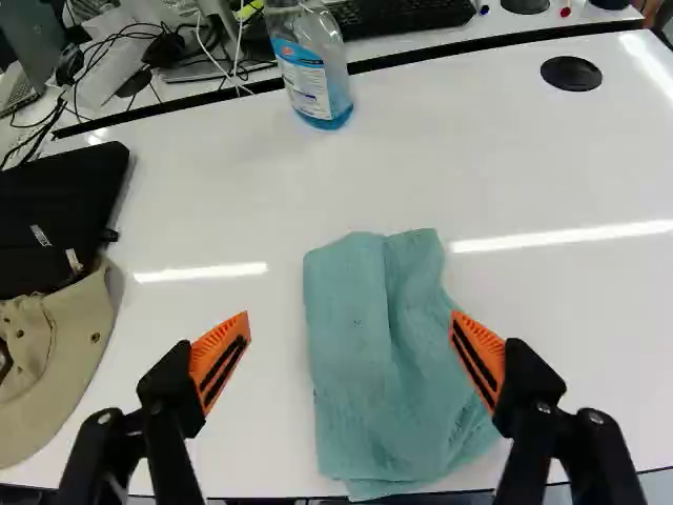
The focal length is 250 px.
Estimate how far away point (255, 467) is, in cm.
24.3
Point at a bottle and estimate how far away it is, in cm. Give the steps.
Pixel: (312, 79)
Endpoints: (281, 69), (344, 52)
Span in pixels = √((344 − 281)² + (69 − 52)²) = 65 px
Actual span ≈ 9.3 cm
Depth = focal length × actual span / span in pixels = 250 × 9.3 / 65 = 35.8 cm
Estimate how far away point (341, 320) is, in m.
0.252
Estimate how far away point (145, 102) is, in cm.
51.4
